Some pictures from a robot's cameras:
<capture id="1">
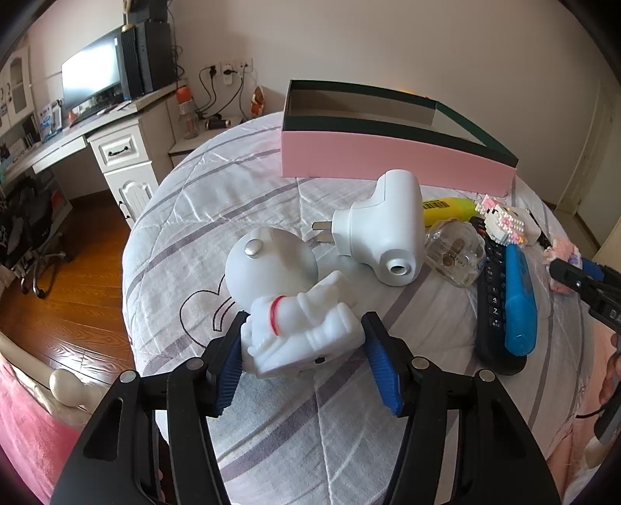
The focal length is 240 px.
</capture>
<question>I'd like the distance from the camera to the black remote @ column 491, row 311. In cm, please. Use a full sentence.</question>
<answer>The black remote @ column 491, row 311 has a depth from the camera of 10.7 cm.</answer>
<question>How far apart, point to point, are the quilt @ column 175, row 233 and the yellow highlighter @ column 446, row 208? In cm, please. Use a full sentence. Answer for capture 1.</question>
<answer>Measured in 3D, the distance from the quilt @ column 175, row 233 to the yellow highlighter @ column 446, row 208 is 21.1 cm.</answer>
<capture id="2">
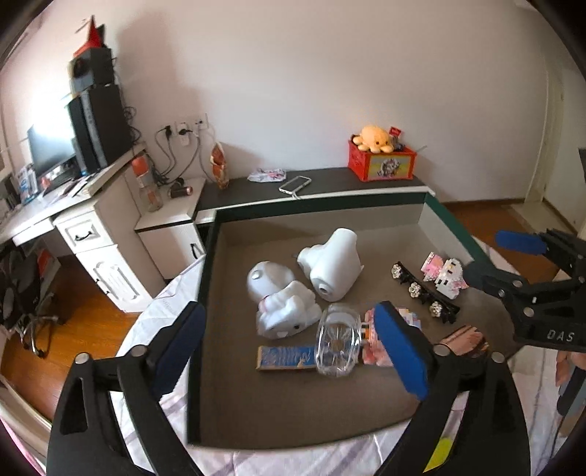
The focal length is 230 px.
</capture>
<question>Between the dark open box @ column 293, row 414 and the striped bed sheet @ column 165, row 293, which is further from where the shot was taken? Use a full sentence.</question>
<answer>Comparing the striped bed sheet @ column 165, row 293 with the dark open box @ column 293, row 414, the object at greater depth is the striped bed sheet.</answer>
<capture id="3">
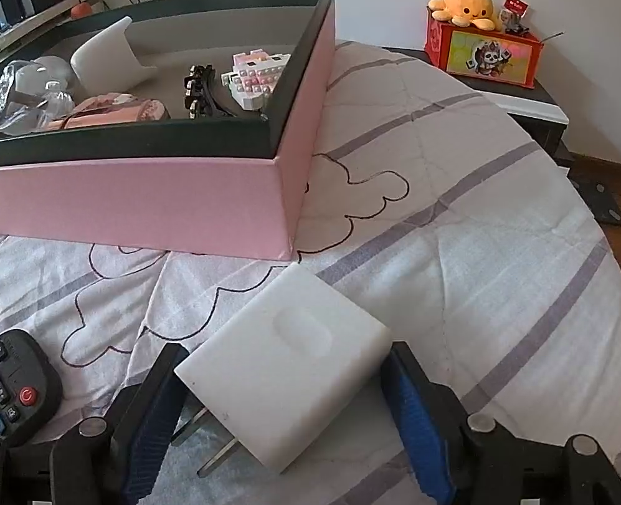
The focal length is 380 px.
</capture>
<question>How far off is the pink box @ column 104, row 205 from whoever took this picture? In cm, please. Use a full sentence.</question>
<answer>Looking through the camera, the pink box @ column 104, row 205 is about 13.1 cm away.</answer>
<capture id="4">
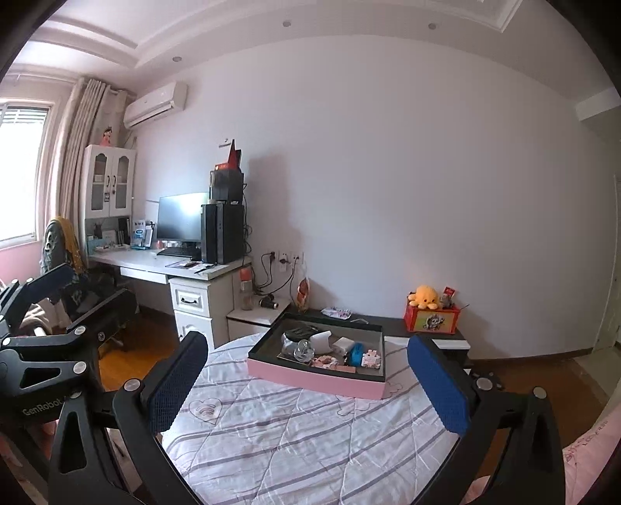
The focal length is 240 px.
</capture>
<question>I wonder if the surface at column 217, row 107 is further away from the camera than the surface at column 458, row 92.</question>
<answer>Yep.</answer>
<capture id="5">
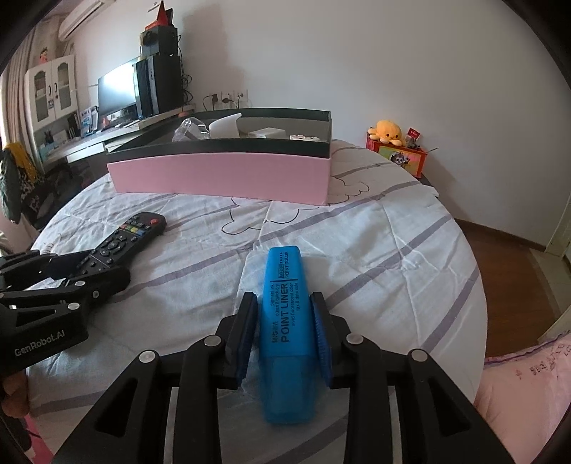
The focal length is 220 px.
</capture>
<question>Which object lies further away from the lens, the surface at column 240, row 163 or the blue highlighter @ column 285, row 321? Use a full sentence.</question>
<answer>Given the surface at column 240, row 163 and the blue highlighter @ column 285, row 321, the farther one from the lens is the surface at column 240, row 163.</answer>
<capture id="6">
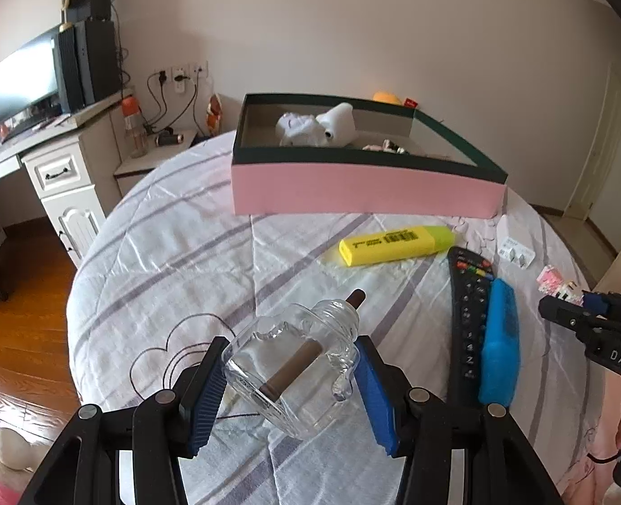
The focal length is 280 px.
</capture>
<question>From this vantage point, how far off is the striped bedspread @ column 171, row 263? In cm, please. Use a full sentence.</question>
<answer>Measured from the camera, the striped bedspread @ column 171, row 263 is 17.0 cm away.</answer>
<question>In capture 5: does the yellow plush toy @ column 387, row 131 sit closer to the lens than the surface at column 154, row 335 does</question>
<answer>Nope.</answer>
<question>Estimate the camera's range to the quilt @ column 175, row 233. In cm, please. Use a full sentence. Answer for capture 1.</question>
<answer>Seen from the camera, the quilt @ column 175, row 233 lies at a depth of 15.4 cm.</answer>
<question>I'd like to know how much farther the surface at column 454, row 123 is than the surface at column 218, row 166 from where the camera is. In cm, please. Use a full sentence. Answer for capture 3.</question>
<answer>The depth of the surface at column 454, row 123 exceeds that of the surface at column 218, row 166 by 8.8 cm.</answer>
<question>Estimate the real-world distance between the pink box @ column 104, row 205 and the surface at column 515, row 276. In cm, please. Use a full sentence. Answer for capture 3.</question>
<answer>Measured point to point, the pink box @ column 104, row 205 and the surface at column 515, row 276 are 15.8 cm apart.</answer>
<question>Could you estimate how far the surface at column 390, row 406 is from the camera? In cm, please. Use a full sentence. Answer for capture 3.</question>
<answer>The image puts the surface at column 390, row 406 at a depth of 10.1 cm.</answer>
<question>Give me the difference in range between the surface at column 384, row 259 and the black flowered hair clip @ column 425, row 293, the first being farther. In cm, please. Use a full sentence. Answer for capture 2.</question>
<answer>How much farther the surface at column 384, row 259 is than the black flowered hair clip @ column 425, row 293 from the camera: 5.4 cm.</answer>
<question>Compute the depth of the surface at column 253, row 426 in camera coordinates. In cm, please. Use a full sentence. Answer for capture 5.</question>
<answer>In camera coordinates, the surface at column 253, row 426 has a depth of 6.8 cm.</answer>
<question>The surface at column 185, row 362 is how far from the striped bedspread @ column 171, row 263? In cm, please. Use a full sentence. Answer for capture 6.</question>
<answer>A string stretched from the striped bedspread @ column 171, row 263 to the surface at column 185, row 362 would measure 7.5 cm.</answer>
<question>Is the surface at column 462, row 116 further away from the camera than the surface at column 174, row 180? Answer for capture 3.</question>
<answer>Yep.</answer>
